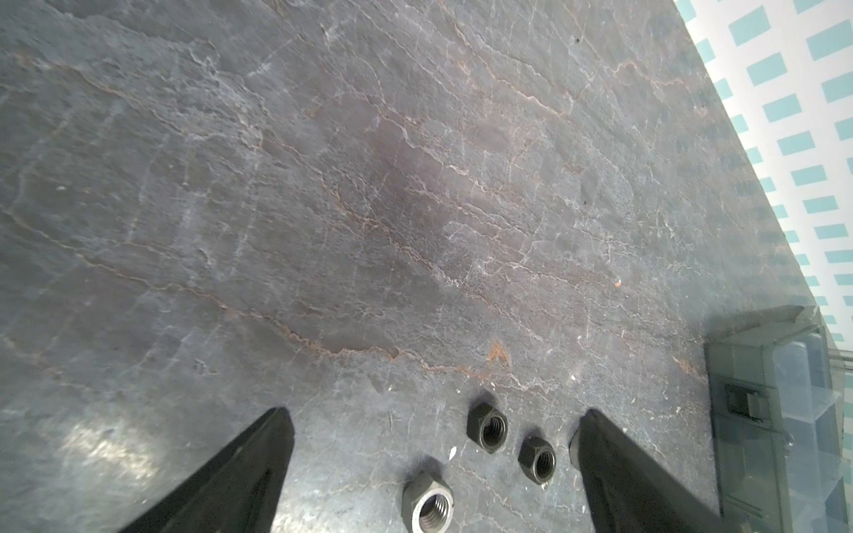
What width must the gripper clear to close on the black hexagonal nut at (487, 420), in millimeters?
25 millimetres
What's the camera's distance to the black hexagonal nut at (487, 420), in millimeters?
166 millimetres
How far off is the silver nut at (428, 496) from whoever took this picture, in millimeters?
147 millimetres
Between the silver nut at (428, 496) and the black hexagonal nut at (487, 420), how far is it, in millimeters?
46 millimetres
